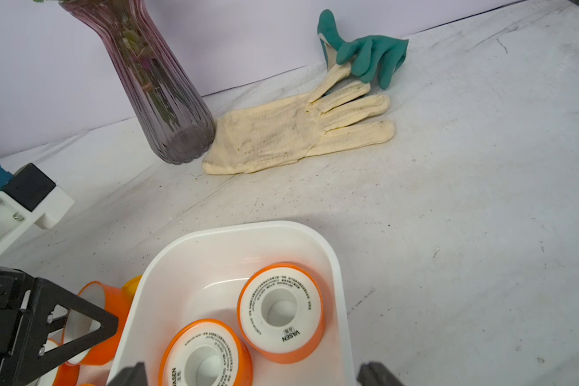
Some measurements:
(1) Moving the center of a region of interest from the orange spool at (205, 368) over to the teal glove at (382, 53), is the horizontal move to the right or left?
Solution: Right
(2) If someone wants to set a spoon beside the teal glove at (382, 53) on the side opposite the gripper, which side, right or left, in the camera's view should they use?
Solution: Right
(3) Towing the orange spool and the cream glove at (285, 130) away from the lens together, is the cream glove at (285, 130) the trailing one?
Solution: No
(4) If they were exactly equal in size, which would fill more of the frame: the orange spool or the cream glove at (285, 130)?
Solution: The orange spool
